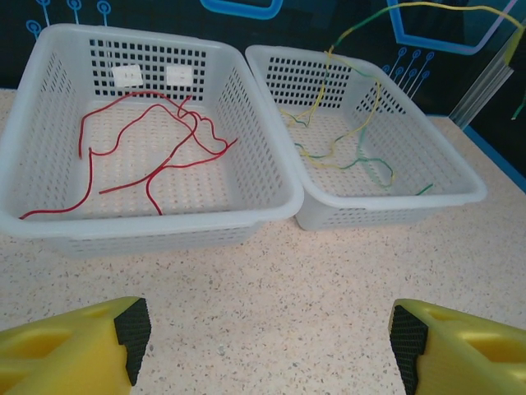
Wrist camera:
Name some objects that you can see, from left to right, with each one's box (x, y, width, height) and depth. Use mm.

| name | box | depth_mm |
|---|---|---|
| white plastic basket | [0, 25, 303, 232] | 436 |
| white plastic connector | [112, 64, 31, 23] | 478 |
| white plastic connector | [166, 65, 27, 21] | 501 |
| white plastic basket | [246, 45, 241, 185] | 466 |

